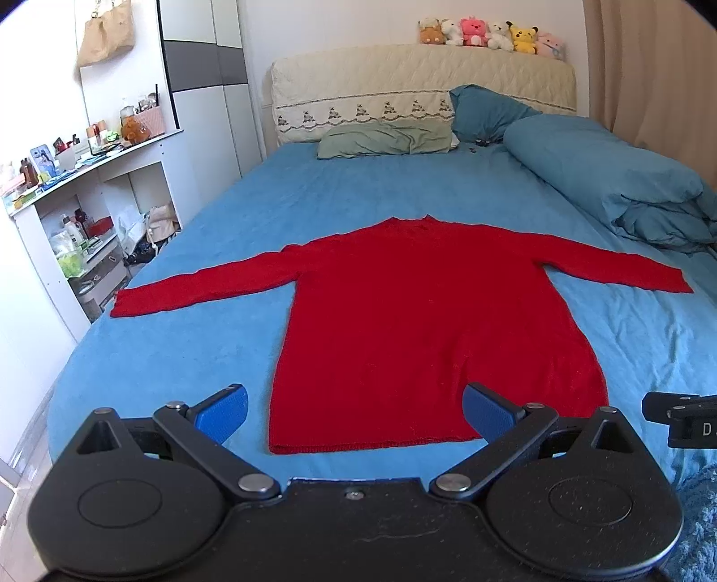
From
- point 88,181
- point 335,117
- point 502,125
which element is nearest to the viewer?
point 88,181

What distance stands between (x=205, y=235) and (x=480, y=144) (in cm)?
133.9

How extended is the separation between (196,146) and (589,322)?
151.2 cm

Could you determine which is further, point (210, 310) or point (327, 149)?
point (327, 149)

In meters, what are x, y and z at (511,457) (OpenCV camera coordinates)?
(0.037, 0.035, 0.067)

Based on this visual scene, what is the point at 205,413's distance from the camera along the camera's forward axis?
0.102 metres

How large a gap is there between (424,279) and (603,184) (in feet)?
1.892

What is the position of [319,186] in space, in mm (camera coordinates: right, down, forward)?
(-121, -417, 1065)

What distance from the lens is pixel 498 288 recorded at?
1.693ft

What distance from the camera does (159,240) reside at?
113.9 centimetres

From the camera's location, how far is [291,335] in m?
0.472

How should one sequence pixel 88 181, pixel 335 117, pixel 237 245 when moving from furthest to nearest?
pixel 335 117
pixel 88 181
pixel 237 245

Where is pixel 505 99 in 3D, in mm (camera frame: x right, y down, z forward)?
(794, -1110, 1362)

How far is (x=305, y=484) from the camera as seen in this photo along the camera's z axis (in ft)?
0.200

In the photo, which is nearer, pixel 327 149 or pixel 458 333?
pixel 458 333

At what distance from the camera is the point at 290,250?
0.682m

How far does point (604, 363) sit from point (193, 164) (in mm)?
1480

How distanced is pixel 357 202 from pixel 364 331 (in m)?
0.554

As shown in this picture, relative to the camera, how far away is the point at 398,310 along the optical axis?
498 millimetres

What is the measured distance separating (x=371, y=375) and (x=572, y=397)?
0.834 ft

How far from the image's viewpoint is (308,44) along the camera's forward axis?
1.509 metres

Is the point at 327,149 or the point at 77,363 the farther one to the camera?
the point at 327,149

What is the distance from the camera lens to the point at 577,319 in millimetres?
438
